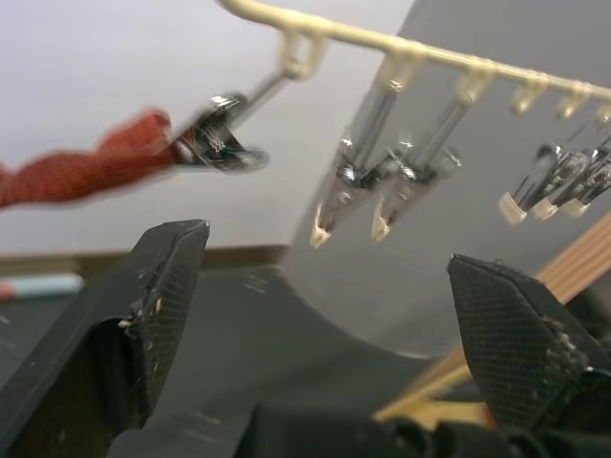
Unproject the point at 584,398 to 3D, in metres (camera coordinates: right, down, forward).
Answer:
(0.047, 0.029, 0.063)

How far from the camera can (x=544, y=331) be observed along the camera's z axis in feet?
0.23

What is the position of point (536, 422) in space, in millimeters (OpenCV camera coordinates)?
(42, 36, 69)

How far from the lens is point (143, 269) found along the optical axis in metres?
0.07

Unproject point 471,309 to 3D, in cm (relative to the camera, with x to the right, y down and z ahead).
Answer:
(4.1, 2.0, 9.3)

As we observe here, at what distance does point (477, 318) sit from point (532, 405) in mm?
23

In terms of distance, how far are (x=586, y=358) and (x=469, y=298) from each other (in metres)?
0.03

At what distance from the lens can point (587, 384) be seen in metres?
0.06

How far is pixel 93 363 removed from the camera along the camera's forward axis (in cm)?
6.0

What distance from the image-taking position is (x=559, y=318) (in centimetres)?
7.2

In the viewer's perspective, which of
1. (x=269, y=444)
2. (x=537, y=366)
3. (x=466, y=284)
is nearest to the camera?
(x=269, y=444)

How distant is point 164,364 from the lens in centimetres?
7.4

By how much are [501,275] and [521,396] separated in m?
0.03

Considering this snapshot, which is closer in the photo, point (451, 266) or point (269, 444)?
point (269, 444)

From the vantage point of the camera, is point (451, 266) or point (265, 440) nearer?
point (265, 440)

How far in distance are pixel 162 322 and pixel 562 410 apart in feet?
0.24

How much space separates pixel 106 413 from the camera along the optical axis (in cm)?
6.6

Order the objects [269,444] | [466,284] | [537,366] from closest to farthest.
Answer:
1. [269,444]
2. [537,366]
3. [466,284]

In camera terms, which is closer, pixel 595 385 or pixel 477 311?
pixel 595 385

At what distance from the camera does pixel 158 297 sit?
0.07m

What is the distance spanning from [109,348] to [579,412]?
0.08 m

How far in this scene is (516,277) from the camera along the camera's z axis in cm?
8.4
